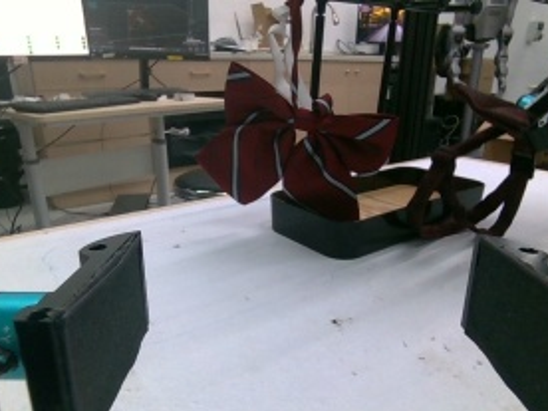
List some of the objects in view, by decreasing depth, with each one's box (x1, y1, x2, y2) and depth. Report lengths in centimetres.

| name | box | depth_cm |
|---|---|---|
| cardboard box | [461, 58, 494, 93] | 344.1 |
| wooden drawer cabinet | [242, 58, 383, 115] | 327.6 |
| wooden drawer cabinet | [153, 60, 230, 91] | 259.6 |
| wooden drawer cabinet | [34, 121, 151, 159] | 232.5 |
| wooden drawer cabinet | [18, 60, 139, 95] | 214.2 |
| black keyboard | [83, 87, 187, 101] | 173.7 |
| computer monitor | [83, 0, 210, 60] | 169.6 |
| white desk | [6, 97, 224, 228] | 147.1 |
| black keyboard | [10, 95, 141, 113] | 130.6 |
| dark red bow tie | [197, 64, 397, 220] | 32.5 |
| black tray | [270, 167, 484, 260] | 31.8 |

